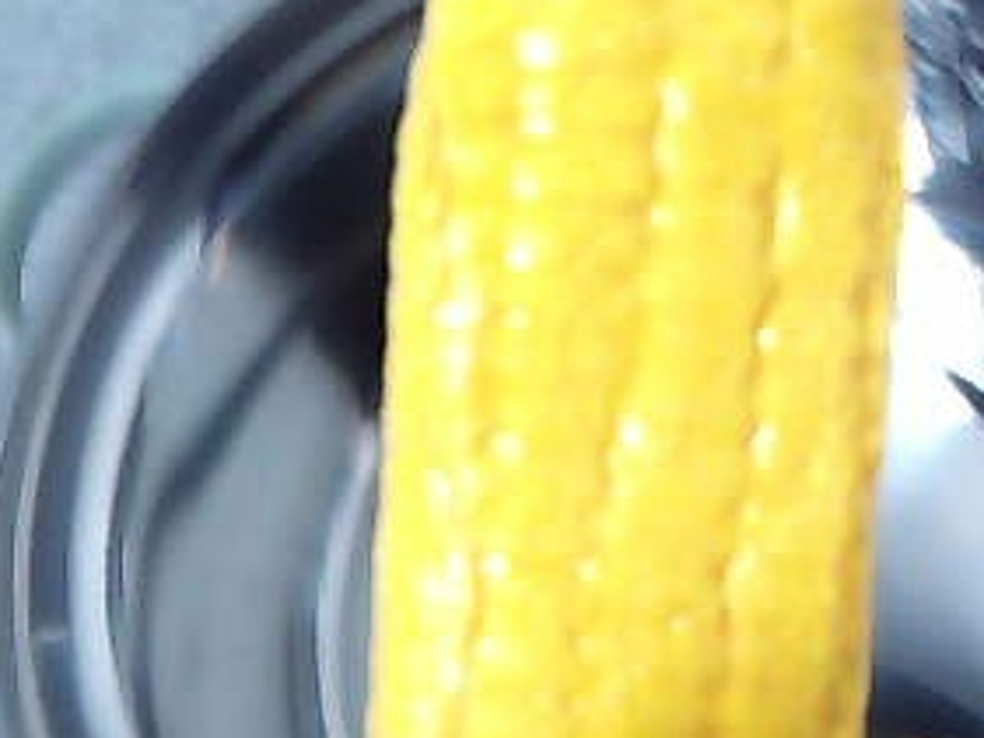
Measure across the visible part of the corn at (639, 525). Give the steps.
Real size ≈ 3.4 cm
Endpoints: (379, 512), (868, 538)
Size in pixels = √((868 - 379)² + (538 - 512)²) = 490 px
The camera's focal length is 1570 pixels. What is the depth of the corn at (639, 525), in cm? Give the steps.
Depth = focal length · real size / size in pixels = 1570 · 3.4 / 490 = 10.9 cm
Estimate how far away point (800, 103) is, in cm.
10.5
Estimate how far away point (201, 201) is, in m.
0.297
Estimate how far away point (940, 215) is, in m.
0.318
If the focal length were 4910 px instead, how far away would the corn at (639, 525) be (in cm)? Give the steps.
Depth = focal length · real size / size in pixels = 4910 · 3.4 / 490 = 34.1 cm
